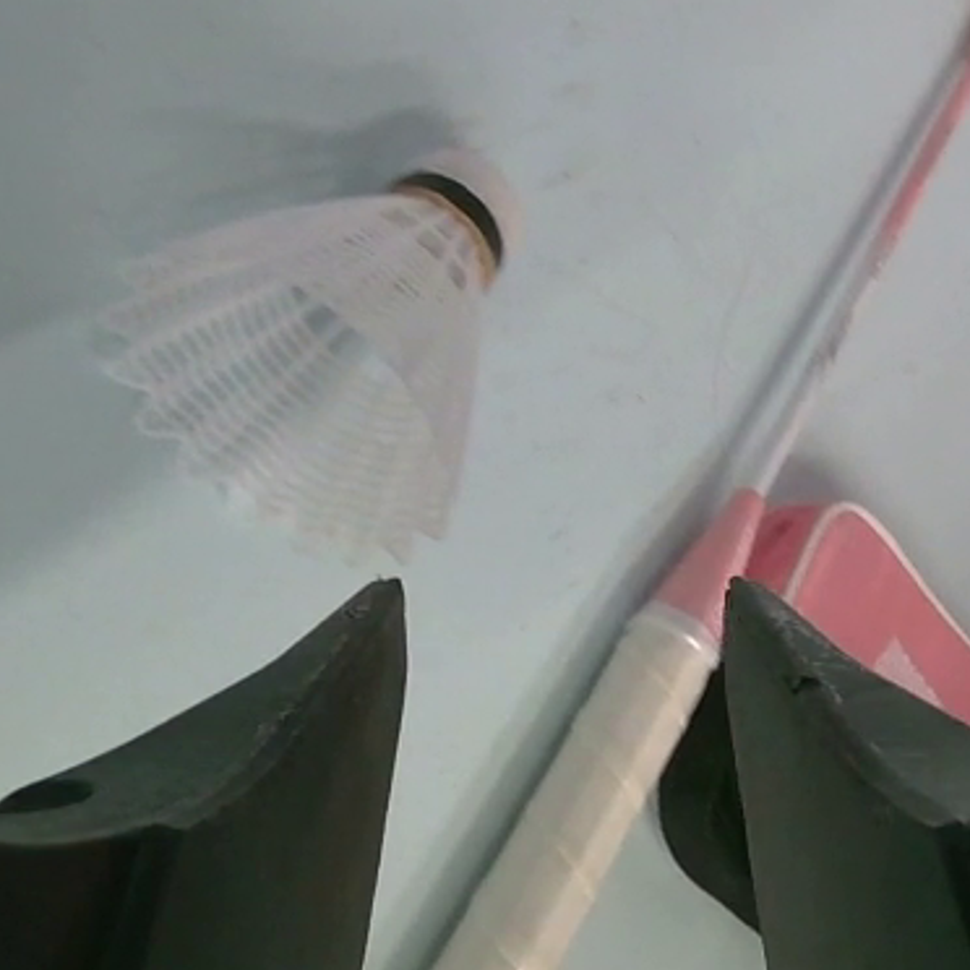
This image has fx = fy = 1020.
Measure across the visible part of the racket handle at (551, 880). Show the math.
Physical size ≈ 2.5 cm
Endpoints: (502, 852), (590, 903)
Apparent size = √((590 - 502)² + (903 - 852)²) = 102 px
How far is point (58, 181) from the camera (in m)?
0.16
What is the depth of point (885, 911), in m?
0.08
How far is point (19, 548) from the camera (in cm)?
16.5
